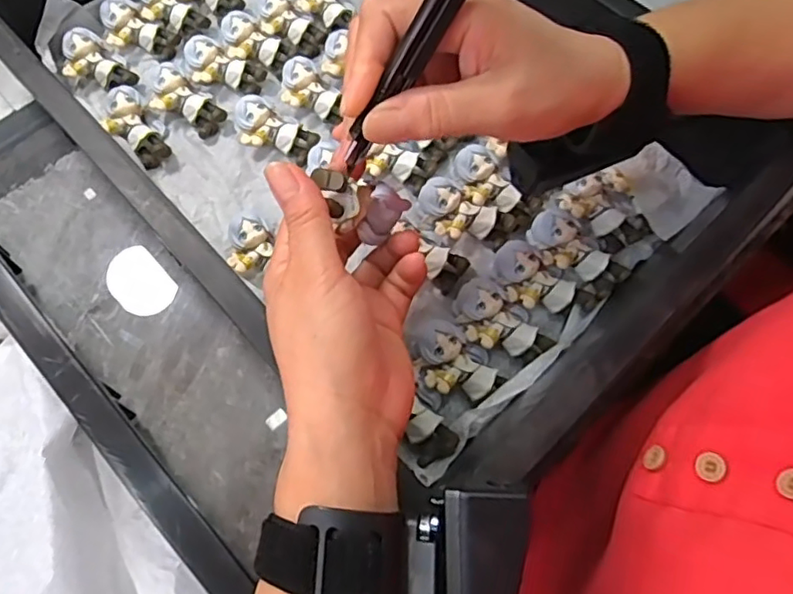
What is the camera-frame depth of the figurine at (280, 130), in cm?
43.1
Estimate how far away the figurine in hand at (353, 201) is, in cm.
29.4
